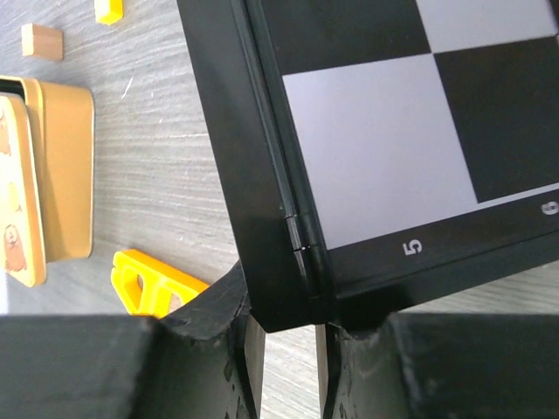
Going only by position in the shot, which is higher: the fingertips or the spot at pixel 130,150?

the spot at pixel 130,150

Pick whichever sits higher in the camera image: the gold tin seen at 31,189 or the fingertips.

the gold tin seen at 31,189

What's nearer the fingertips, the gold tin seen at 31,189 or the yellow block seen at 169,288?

the yellow block

